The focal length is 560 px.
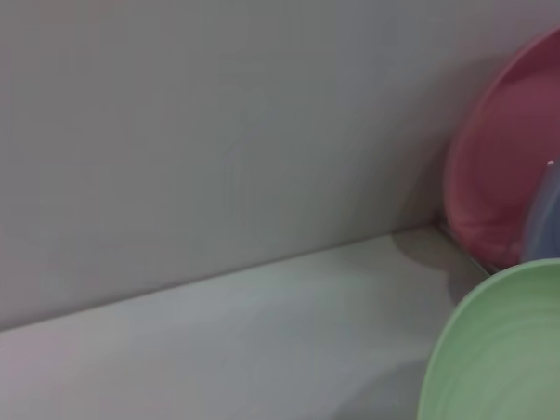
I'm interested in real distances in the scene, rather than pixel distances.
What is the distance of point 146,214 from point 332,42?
174 mm

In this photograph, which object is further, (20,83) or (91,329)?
(91,329)

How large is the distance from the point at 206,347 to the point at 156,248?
8.3 centimetres

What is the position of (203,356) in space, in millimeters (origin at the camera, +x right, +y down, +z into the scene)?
(-53, 102, 394)

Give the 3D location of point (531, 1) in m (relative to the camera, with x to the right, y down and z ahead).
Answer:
(0.183, -0.152, 0.420)

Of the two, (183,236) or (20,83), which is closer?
(20,83)

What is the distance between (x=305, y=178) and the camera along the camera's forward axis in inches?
17.39

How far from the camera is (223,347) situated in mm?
401

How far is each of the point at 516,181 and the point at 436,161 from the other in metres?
0.070

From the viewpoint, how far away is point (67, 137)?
338 mm

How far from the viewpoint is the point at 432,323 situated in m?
0.417

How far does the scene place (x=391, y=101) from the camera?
1.401ft

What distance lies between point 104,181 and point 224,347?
0.142m

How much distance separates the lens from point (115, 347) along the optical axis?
0.405 metres

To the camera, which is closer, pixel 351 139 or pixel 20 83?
pixel 20 83

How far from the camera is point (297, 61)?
1.204ft

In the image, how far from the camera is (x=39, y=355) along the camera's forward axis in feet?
1.322

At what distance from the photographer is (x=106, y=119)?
13.40 inches

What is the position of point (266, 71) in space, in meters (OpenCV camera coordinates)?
(-0.008, -0.089, 0.362)

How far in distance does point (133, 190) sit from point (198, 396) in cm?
14.3

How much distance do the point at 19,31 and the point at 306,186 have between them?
0.233 m
